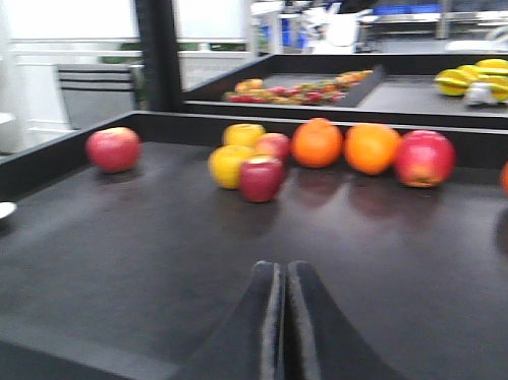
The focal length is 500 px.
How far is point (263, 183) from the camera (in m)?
0.809
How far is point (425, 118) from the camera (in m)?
1.026
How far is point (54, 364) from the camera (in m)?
0.430
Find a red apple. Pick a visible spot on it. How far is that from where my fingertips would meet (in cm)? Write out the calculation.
Where the fingertips would meet: pixel (282, 300), depth ≈ 12.0 cm
Red apple: pixel (424, 164), depth ≈ 81.7 cm
Ahead = object depth - fingertip depth = 81.7 - 12.0 = 69.7 cm
Right of the fingertips ≈ 23.1 cm
Down from the fingertips ≈ -4.9 cm
Distance = sqrt(ahead^2 + right^2 + down^2) = sqrt(69.7^2 + 23.1^2 + (-4.9)^2) = 73.6 cm
